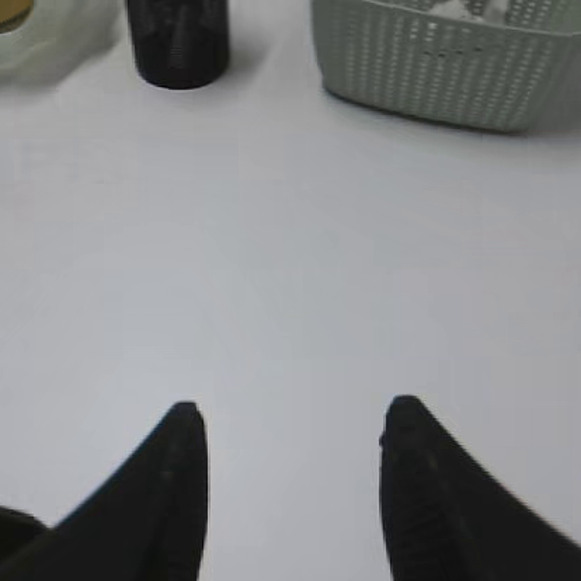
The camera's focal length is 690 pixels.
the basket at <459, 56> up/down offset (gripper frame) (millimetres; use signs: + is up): 37
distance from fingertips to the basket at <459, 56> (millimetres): 403
